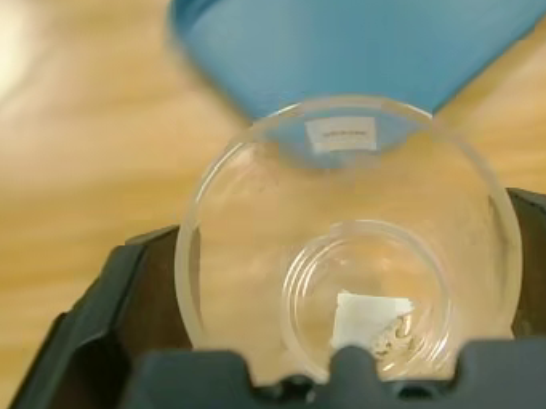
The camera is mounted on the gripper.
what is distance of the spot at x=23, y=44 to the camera I'd estimate 33.3 cm.
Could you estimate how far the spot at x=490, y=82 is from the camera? Around 24.7 cm.
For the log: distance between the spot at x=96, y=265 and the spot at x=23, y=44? About 16.6 cm apart.
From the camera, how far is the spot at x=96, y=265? 25.4 cm.
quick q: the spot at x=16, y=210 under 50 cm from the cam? Yep.
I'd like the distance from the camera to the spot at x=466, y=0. 27.0 cm.
